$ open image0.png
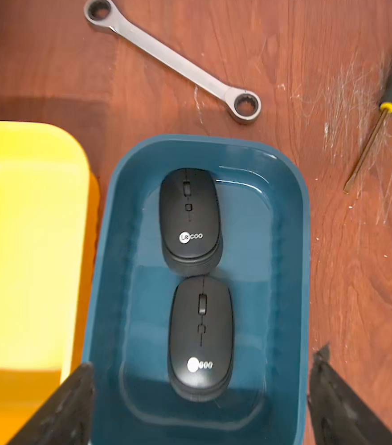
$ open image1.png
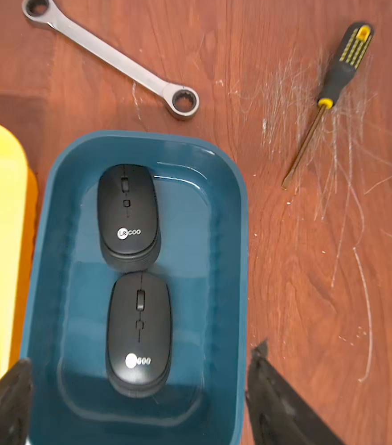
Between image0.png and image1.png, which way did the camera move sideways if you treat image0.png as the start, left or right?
right
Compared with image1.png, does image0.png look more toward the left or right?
left
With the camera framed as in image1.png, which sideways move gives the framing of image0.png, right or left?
left
